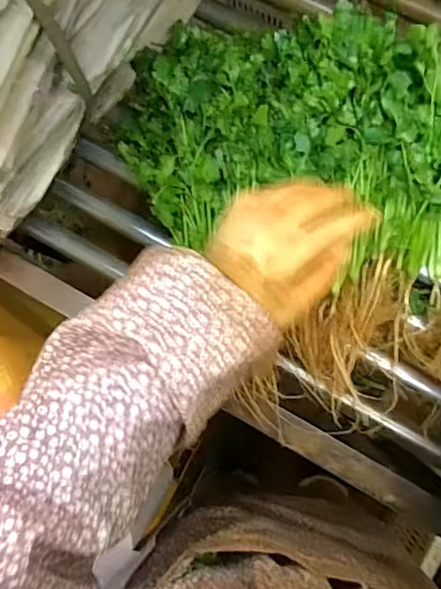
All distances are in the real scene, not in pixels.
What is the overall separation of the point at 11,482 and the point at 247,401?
0.712 feet

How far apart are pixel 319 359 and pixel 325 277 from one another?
136mm

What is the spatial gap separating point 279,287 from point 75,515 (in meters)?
0.188

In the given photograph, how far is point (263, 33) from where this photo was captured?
0.450m

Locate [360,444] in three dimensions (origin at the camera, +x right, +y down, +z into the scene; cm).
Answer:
(12.4, 13.2, 47.7)

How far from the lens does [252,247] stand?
0.343 m

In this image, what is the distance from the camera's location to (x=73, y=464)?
313 millimetres

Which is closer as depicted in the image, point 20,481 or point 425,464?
point 20,481

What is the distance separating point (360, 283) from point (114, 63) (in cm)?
28.4

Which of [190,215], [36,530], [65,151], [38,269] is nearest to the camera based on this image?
[36,530]

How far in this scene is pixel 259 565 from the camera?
1.502 ft

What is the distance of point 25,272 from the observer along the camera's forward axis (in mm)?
506

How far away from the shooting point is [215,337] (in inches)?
13.71

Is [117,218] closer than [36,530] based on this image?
No

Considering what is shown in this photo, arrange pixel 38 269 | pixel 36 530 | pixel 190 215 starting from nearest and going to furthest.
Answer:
pixel 36 530
pixel 190 215
pixel 38 269

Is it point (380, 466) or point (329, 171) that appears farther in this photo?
point (380, 466)

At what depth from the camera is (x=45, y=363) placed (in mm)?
395

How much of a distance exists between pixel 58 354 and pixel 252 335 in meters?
0.151

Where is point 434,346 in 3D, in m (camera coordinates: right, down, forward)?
(0.191, 0.045, 0.476)

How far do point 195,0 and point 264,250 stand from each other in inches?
12.95

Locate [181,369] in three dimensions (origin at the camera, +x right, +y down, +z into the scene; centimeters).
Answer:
(-2.5, 4.7, 33.5)

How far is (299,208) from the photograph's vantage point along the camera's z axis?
359 mm

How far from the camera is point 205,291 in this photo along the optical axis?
0.345 meters
